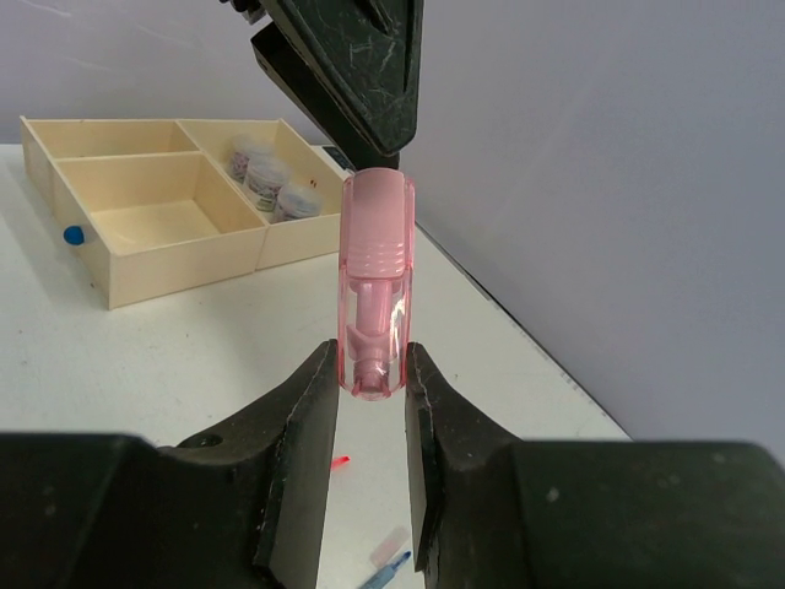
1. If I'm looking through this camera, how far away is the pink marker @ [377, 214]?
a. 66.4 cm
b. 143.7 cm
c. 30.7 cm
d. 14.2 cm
d
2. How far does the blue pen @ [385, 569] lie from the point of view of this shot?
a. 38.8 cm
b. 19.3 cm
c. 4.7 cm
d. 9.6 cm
a
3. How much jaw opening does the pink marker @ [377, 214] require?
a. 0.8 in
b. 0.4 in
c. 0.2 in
a
